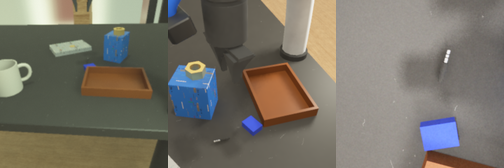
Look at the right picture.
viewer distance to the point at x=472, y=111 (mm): 298
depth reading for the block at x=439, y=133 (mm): 290
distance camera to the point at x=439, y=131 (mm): 289
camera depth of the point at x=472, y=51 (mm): 282
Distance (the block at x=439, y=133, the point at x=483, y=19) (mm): 127
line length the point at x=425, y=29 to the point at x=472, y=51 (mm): 55
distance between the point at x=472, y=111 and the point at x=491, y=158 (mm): 61
